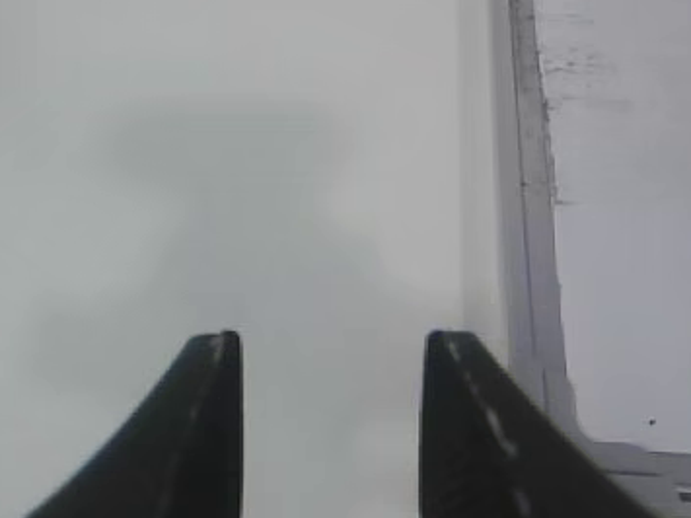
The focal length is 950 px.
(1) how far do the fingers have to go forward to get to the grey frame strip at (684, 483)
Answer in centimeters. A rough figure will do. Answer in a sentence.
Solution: Ignoring sideways offset, the grey frame strip at (684, 483) is ahead of the fingertips along the gripper's axis by 14cm.
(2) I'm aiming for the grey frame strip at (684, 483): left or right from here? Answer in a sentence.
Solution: Compared with the jaws, the grey frame strip at (684, 483) is off to the right.
